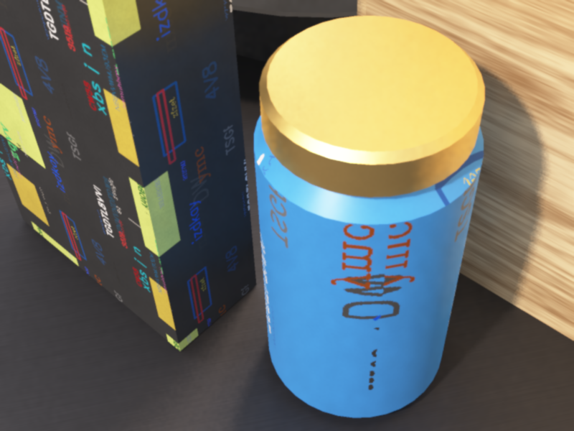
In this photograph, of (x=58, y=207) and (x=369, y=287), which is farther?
(x=58, y=207)

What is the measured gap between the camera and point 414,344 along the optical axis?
250 millimetres

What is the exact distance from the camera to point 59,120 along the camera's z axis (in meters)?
0.25

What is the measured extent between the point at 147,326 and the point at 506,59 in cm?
15.6

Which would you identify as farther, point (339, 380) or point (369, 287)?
point (339, 380)

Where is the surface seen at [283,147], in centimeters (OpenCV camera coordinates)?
(-0.1, -1.6, 20.2)

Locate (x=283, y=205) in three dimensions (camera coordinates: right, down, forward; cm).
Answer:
(-0.1, -0.2, 21.3)

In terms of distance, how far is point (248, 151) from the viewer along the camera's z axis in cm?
36.6

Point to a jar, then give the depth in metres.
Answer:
(364, 207), 0.203 metres

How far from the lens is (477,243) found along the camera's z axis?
11.94 inches

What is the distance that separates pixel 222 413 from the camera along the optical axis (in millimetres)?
284

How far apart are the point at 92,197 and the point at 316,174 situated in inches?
3.88

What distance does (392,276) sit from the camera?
0.720 ft

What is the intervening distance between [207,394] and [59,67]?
122mm

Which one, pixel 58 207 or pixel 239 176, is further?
pixel 58 207

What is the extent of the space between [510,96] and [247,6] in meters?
0.21

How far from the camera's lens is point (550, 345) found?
298 millimetres

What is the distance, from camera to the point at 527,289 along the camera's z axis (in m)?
0.30
